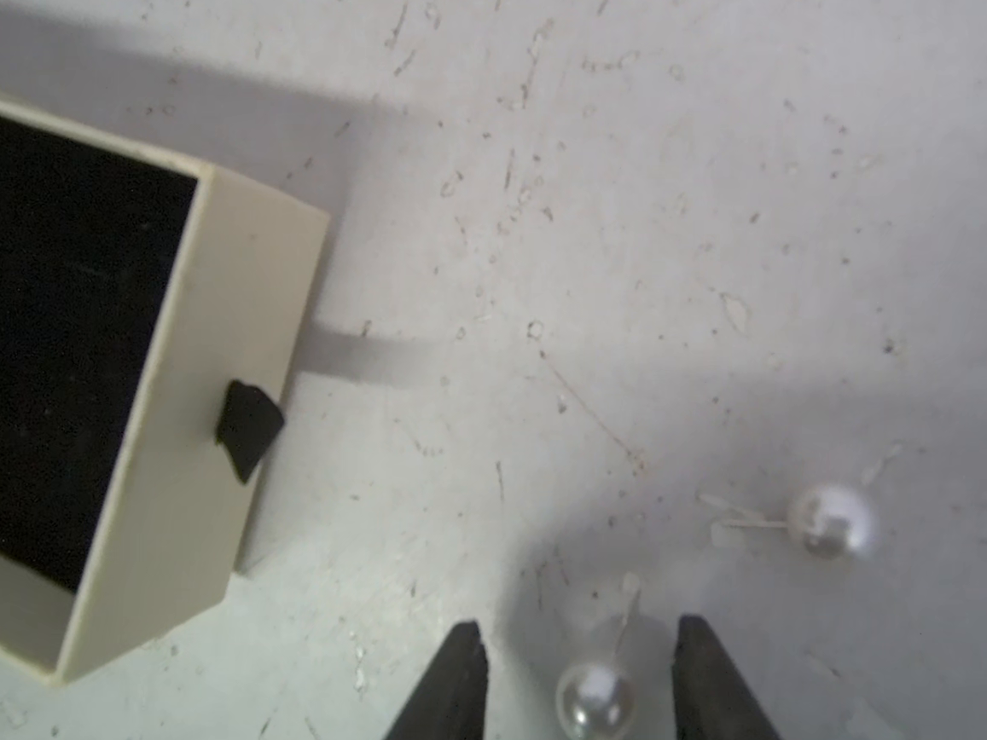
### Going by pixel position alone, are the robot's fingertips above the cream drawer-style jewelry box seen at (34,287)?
no

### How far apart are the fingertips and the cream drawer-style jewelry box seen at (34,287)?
116 millimeters

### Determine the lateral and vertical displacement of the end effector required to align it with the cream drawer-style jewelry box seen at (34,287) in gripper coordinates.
101 millimeters to the left; 46 millimeters up

